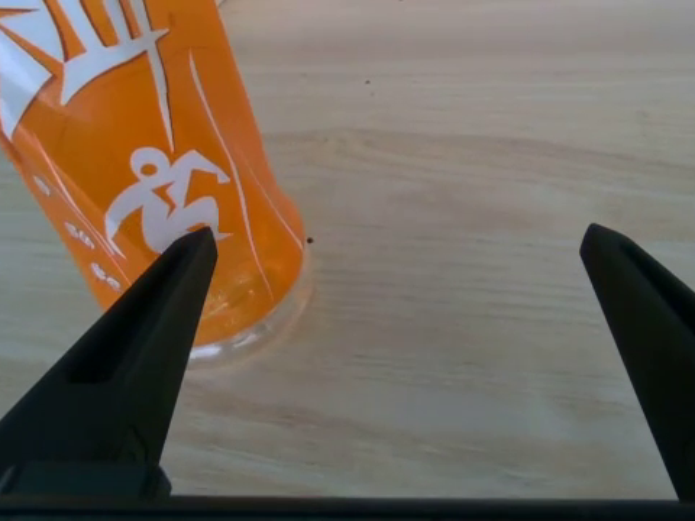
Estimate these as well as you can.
- nearer the camera? pixel (411, 269) or pixel (559, 485)
Answer in a sentence.
- Comparing pixel (411, 269) with pixel (559, 485), the nearer to the camera is pixel (559, 485).
- Estimate how far from the lens pixel (472, 471) is. Answer in a sentence.
- From where the picture was taken, pixel (472, 471) is about 5.2 inches away.
- How far from the camera would you say pixel (430, 180) is? Tell me briefly.
- The range from the camera to pixel (430, 180) is 8.5 inches.
- What's the z-distance of pixel (500, 245) from the camera? Tell me briefly.
- The picture puts pixel (500, 245) at a depth of 7.3 inches.
